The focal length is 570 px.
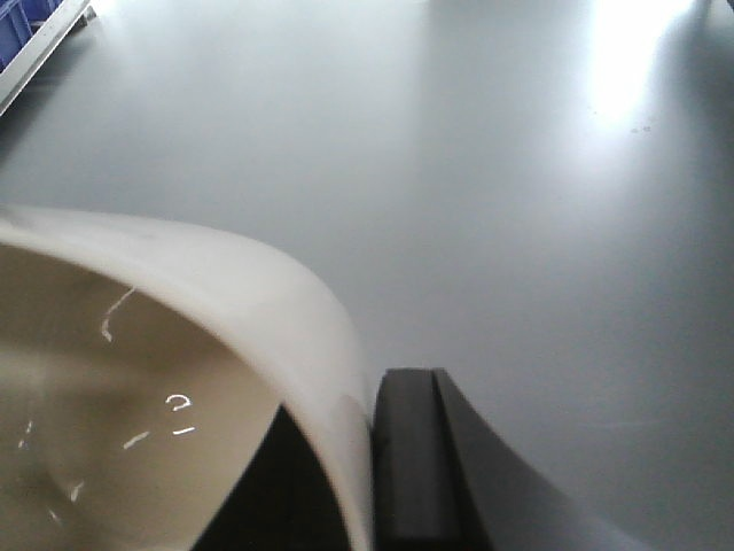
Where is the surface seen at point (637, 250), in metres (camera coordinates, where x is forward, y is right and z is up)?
(1.355, 0.647, 0.018)

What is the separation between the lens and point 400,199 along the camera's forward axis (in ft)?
5.144

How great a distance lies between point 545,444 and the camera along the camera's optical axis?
1093 mm

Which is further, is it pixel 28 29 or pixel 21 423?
pixel 28 29

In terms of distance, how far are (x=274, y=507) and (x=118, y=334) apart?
0.090 metres

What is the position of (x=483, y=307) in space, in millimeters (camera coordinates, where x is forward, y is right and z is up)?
(1307, 275, -112)

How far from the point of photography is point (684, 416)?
1.093 metres

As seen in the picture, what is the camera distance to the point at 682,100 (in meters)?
1.713

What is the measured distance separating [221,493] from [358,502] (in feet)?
0.289

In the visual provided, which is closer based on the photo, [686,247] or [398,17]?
[686,247]

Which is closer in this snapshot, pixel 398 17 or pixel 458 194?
pixel 458 194

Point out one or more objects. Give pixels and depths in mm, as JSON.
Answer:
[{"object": "white bin", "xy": [172, 297], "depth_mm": 94}]

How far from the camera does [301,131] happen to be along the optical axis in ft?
6.037

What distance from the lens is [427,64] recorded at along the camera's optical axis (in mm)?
2023

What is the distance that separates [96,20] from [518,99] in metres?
1.944

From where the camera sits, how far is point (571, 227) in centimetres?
143.2

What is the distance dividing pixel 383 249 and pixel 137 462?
1.308m

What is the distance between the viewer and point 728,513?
3.209ft
